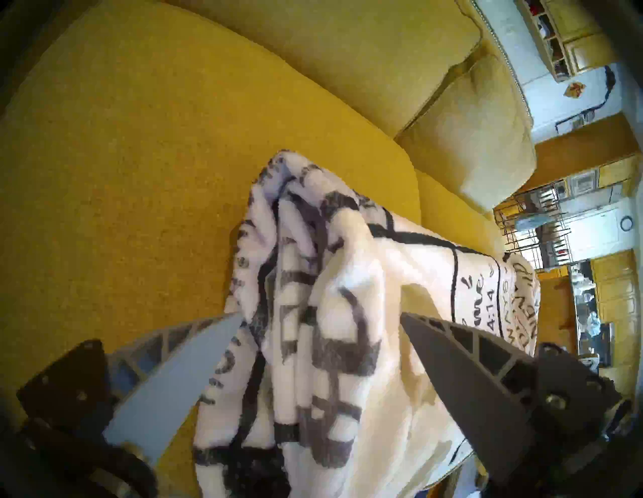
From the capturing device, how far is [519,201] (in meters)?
2.98

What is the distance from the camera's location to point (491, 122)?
0.54 metres

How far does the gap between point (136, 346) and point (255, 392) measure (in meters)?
0.11

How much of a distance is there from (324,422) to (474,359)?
93 millimetres

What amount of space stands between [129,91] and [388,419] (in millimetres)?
319

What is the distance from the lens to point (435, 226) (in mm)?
496

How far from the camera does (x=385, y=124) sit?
48.5 centimetres

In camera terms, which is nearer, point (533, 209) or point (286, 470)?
point (286, 470)

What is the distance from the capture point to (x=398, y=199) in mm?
395

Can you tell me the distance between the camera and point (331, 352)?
12.9 cm

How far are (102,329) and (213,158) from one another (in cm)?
14.7

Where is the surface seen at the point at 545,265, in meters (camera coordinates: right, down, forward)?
(2.932, 0.207, 2.764)

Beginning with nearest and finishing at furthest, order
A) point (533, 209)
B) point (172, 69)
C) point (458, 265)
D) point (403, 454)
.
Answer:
1. point (403, 454)
2. point (172, 69)
3. point (458, 265)
4. point (533, 209)

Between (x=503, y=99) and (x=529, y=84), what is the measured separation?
8.508 feet

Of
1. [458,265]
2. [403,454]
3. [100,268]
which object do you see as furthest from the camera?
[458,265]

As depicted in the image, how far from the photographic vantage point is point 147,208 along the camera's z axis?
0.15 metres

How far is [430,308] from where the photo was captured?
0.26 metres

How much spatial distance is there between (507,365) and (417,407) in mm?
169

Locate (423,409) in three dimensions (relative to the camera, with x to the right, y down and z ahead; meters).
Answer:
(0.092, 0.143, 0.200)

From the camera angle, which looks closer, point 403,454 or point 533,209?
point 403,454

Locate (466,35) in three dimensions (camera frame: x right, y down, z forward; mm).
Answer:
(273, -405, 367)

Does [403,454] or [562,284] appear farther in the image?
[562,284]

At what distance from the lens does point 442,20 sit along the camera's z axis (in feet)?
1.09
